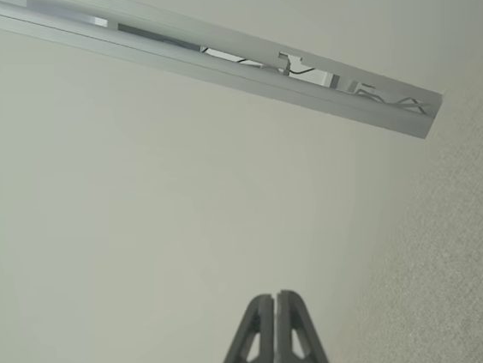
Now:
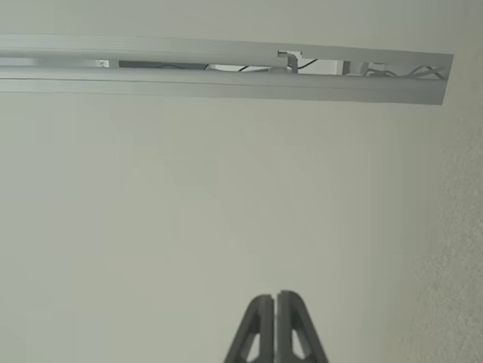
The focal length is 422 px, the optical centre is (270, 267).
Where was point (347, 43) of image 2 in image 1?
[341, 59]
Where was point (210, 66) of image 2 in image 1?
[208, 50]
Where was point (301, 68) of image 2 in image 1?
[295, 73]
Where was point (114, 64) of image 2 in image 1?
[113, 26]
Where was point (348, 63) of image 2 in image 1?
[338, 77]
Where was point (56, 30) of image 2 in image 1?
out of view
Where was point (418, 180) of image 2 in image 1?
[385, 203]
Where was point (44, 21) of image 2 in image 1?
out of view
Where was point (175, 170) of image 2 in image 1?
[153, 145]
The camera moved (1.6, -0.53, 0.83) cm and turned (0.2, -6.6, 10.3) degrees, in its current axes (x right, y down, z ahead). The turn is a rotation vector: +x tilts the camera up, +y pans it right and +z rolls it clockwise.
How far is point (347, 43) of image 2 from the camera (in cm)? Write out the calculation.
Match in image 1: (341, 59)
Lens distortion: small
With the camera's turn undone = (341, 59) rotated by (-0.2, 6.6, -10.3) degrees = (352, 43)
Parallax in x = 352 - 347 = 5 px, too small to triangulate
Depth ≈ 61.3 cm
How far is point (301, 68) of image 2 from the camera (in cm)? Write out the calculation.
Match in image 1: (295, 73)
Lens distortion: small
With the camera's turn undone = (295, 73) rotated by (-0.2, 6.6, -10.3) degrees = (309, 67)
Parallax in x = 309 - 301 = 8 px, too small to triangulate
Depth ≈ 63.8 cm
